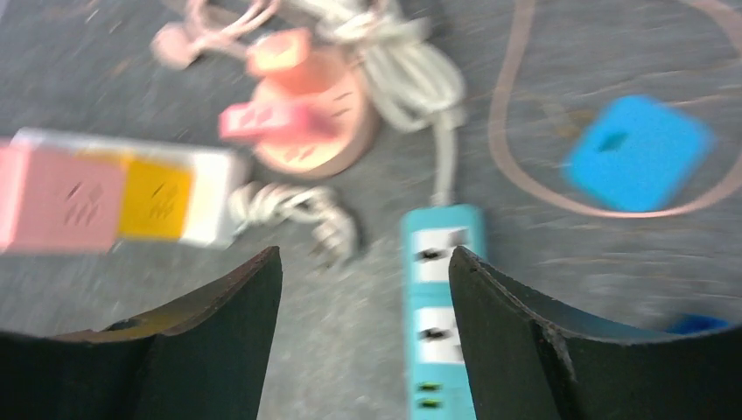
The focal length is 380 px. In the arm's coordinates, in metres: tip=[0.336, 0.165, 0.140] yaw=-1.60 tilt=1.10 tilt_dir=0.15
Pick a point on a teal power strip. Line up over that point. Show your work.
Teal power strip: at (438, 298)
Going straight down, the gripper lands at: (418, 264)
Error right in the image ~ 0.013 m
Error up in the image ~ -0.022 m
Image right, in the arm's axes = (cos(yaw), sin(yaw)) = (cos(-1.60), sin(-1.60)) = (-0.029, -1.000)
Image up, in the arm's axes = (-sin(yaw), cos(yaw)) = (1.000, -0.029)
Move = error right * image right + error up * image up = 0.013 * (-0.029, -1.000) + (-0.022) * (1.000, -0.029) = (-0.022, -0.012) m
Goal = tip + move = (0.336, 0.165) + (-0.022, -0.012) = (0.314, 0.153) m
Distance to move = sqrt((-0.022)**2 + (-0.012)**2) = 0.025 m
Lined up before moving (within 0.02 m)? 0.025 >= 0.02, so no
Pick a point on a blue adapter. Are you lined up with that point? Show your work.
Blue adapter: at (639, 153)
Going straight down, the gripper lands at: (418, 264)
Error right in the image ~ 0.134 m
Error up in the image ~ 0.065 m
Image right, in the arm's axes = (cos(yaw), sin(yaw)) = (cos(-1.60), sin(-1.60)) = (-0.029, -1.000)
Image up, in the arm's axes = (-sin(yaw), cos(yaw)) = (1.000, -0.029)
Move = error right * image right + error up * image up = 0.134 * (-0.029, -1.000) + 0.065 * (1.000, -0.029) = (0.061, -0.136) m
Goal = tip + move = (0.336, 0.165) + (0.061, -0.136) = (0.397, 0.029) m
Distance to move = sqrt(0.061**2 + (-0.136)**2) = 0.149 m
Lined up (within 0.02 m)? 0.149 >= 0.02, so no
